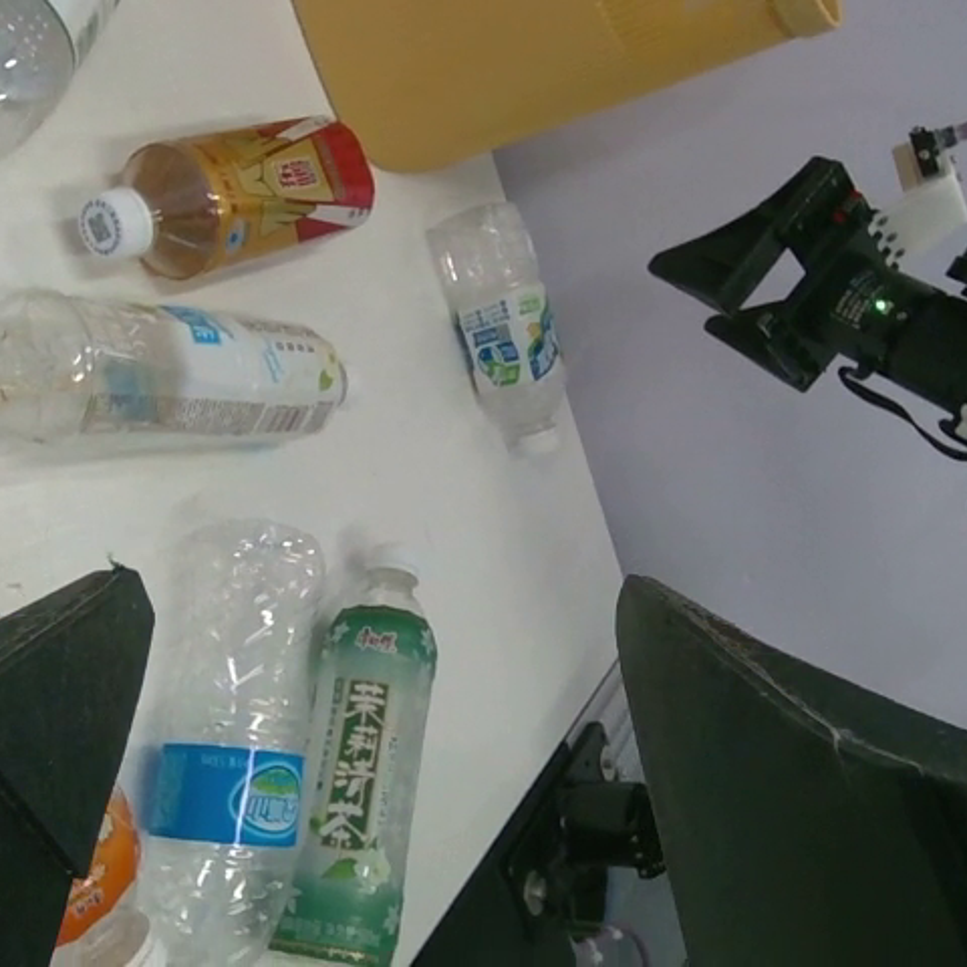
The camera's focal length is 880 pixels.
Does the orange bottle near (x=232, y=196) measure wider than 30 millimetres across? (yes/no) Answer: yes
